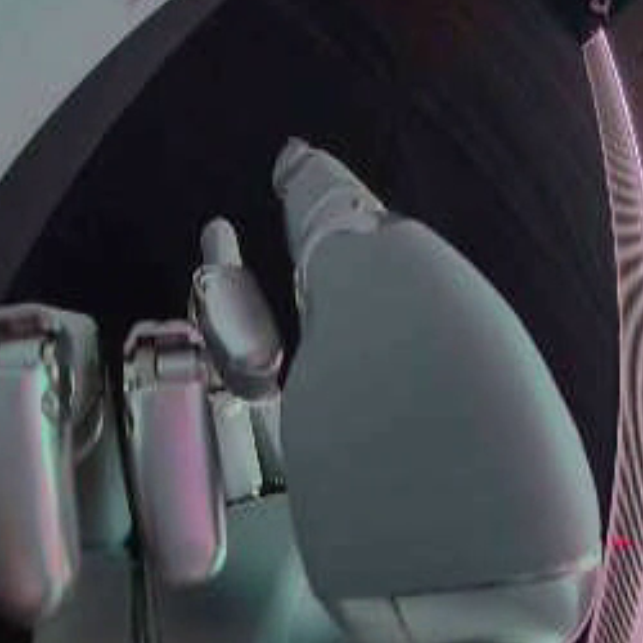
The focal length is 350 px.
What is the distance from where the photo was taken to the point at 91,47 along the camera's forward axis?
15.4cm

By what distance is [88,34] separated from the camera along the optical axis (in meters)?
0.145

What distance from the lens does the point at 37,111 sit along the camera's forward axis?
0.455 ft

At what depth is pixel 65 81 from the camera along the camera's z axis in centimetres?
14.9

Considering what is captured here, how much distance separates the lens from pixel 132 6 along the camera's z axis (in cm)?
16.7

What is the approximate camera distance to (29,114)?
13.4 cm
